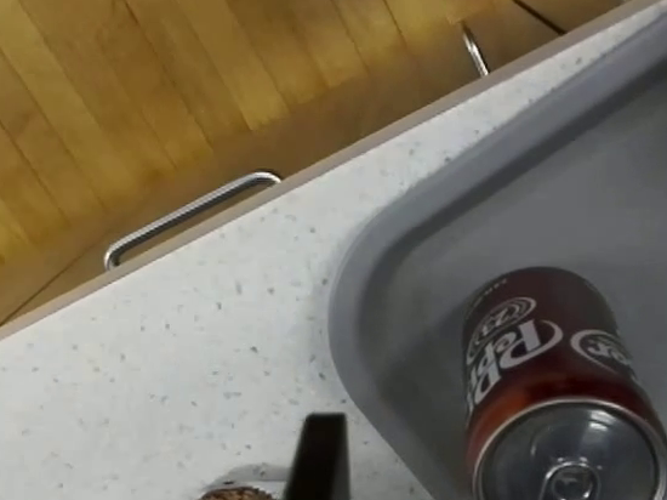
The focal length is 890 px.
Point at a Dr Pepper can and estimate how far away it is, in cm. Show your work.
Position in the image: (565, 436)
Edges: (466, 445), (640, 387)
Apparent span = sqrt((640 - 466)^2 + (445 - 387)^2) = 183 px
Real span ≈ 5.1 cm
Depth = focal length * real span / apparent span = 890 * 5.1 / 183 = 24.8 cm
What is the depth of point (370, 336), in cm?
32.9
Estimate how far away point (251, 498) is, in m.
0.351
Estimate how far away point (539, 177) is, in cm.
31.3
